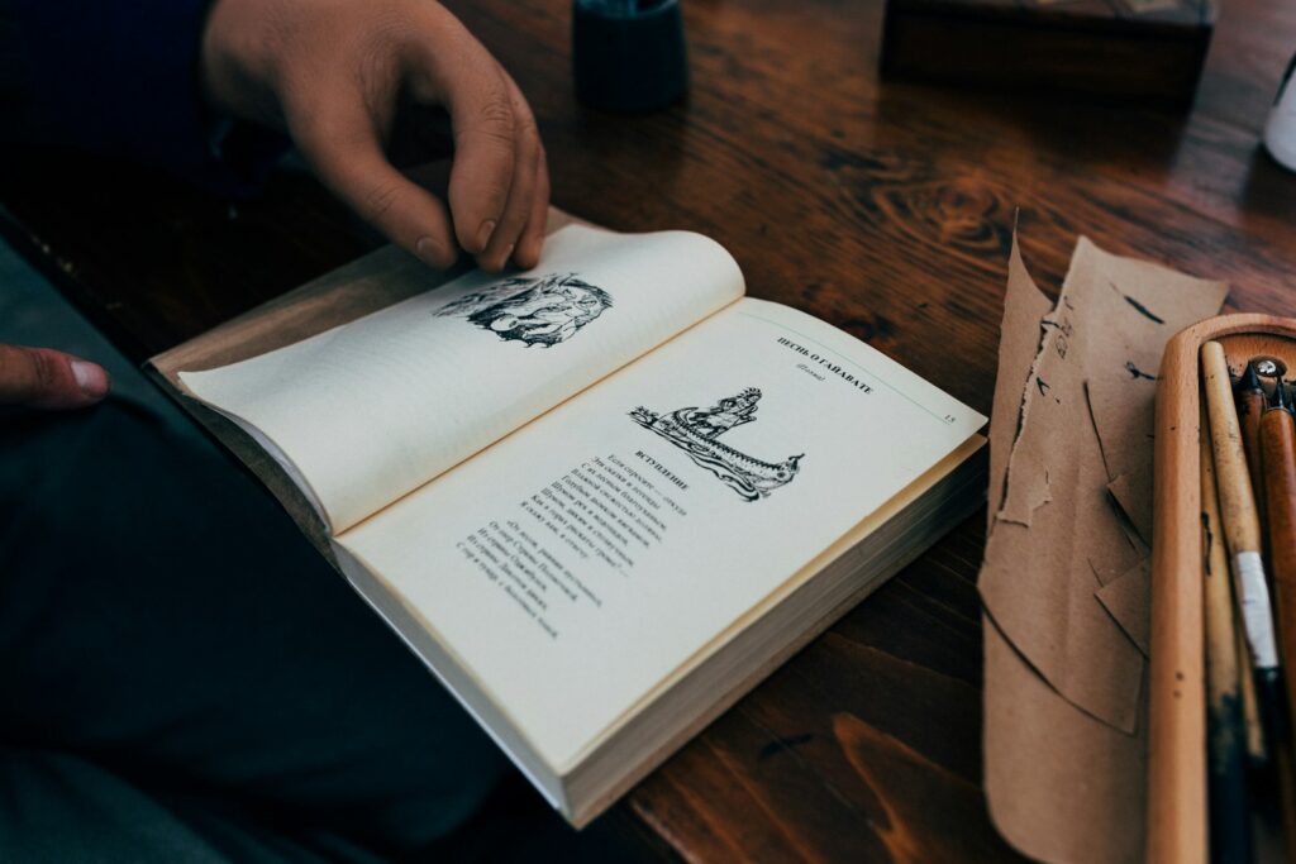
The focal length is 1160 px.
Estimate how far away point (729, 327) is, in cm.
41.5
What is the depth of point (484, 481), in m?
0.360
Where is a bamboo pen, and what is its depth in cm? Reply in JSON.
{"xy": [1240, 525], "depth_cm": 30.7}
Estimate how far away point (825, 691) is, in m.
0.331
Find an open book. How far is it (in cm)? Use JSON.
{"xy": [589, 478], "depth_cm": 35.5}
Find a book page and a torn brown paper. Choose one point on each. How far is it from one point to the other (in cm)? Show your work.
Book page: at (653, 511), depth ≈ 34.2 cm
Torn brown paper: at (1076, 480), depth ≈ 34.6 cm
Difference in the image plane ≈ 12.6 cm
Depth difference = 34.6 − 34.2 = 0.4 cm
Straight-line distance = √(difference in the image plane² + depth difference²) = √(12.6² + 0.4²) = 12.6 cm
